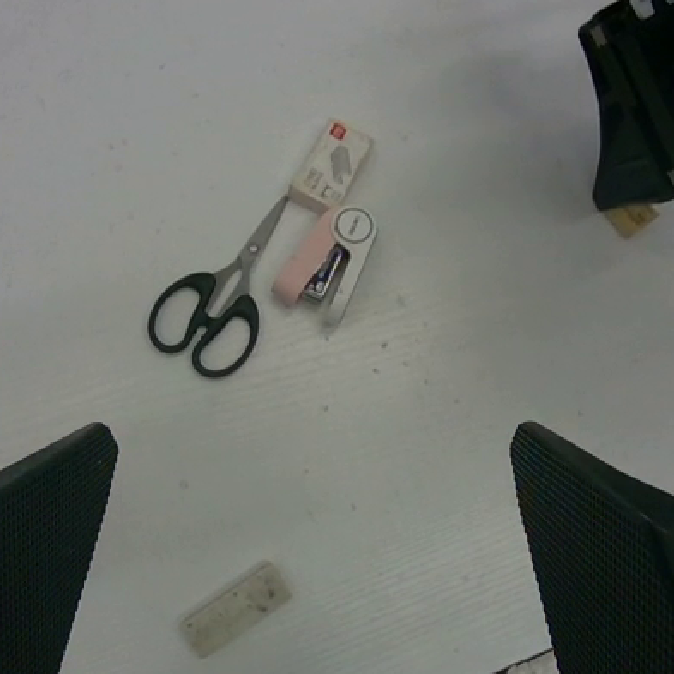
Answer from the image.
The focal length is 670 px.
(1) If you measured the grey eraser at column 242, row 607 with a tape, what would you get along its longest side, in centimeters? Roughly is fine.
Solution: 6 centimeters
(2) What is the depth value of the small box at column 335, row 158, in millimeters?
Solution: 389 millimeters
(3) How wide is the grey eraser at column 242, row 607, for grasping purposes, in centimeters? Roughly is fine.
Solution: 2 centimeters
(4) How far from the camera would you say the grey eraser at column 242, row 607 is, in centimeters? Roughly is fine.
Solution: 34 centimeters
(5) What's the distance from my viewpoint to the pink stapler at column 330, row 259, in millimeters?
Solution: 370 millimeters
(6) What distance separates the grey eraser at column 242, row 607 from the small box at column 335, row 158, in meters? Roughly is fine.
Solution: 0.25 meters
